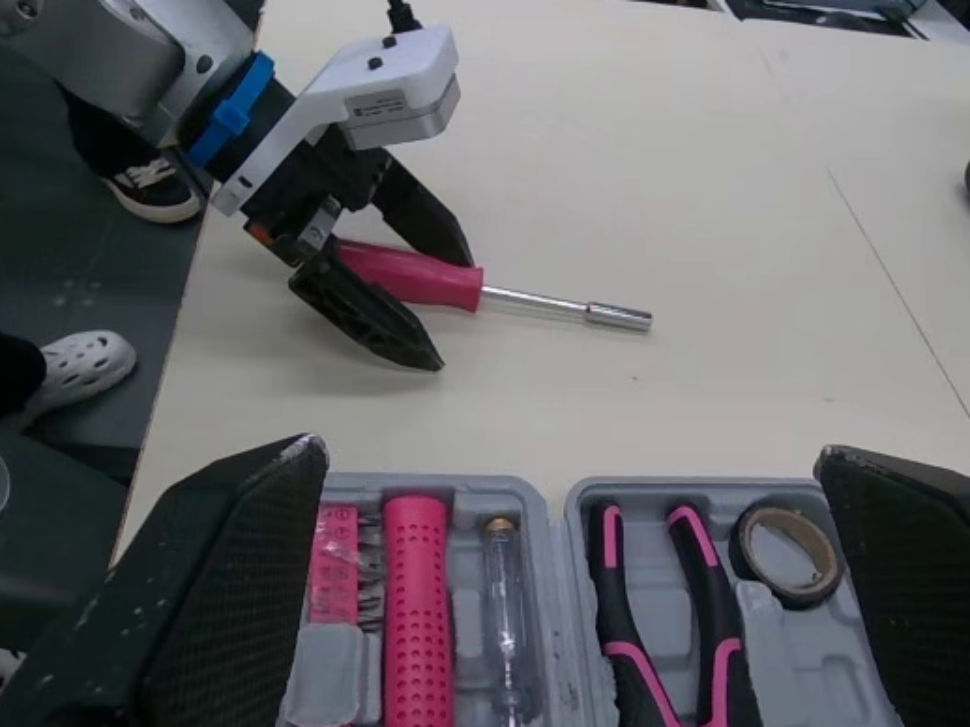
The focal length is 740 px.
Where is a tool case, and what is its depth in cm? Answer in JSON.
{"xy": [939, 697], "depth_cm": 7.4}
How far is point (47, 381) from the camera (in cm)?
102.4
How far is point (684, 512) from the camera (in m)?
0.285
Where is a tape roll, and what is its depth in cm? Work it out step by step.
Pixel: (776, 518)
Opposite edges: (738, 522), (834, 588)
Span in pixels = sqrt((834 - 738)^2 + (588 - 522)^2) = 116 px
Physical span ≈ 4.3 cm
Distance from the camera = focal length * physical span / span in pixels = 740 * 4.3 / 116 = 27.4 cm
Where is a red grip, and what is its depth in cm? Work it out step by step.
Pixel: (418, 679)
Opposite edges: (388, 647), (450, 647)
Span in pixels = 450 - 388 = 62 px
Physical span ≈ 2.0 cm
Distance from the camera = focal length * physical span / span in pixels = 740 * 2.0 / 62 = 23.9 cm
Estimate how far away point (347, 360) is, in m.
0.335
